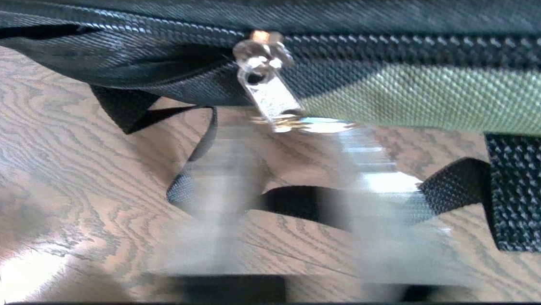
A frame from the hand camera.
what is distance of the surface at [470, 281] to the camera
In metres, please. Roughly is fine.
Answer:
0.20
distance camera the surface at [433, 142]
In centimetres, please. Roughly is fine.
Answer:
19
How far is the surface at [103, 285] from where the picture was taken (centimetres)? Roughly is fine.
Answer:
40
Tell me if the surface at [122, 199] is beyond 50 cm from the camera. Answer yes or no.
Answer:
no
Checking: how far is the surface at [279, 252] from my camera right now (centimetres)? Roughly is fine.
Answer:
26
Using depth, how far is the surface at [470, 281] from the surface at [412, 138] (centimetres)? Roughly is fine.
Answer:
10
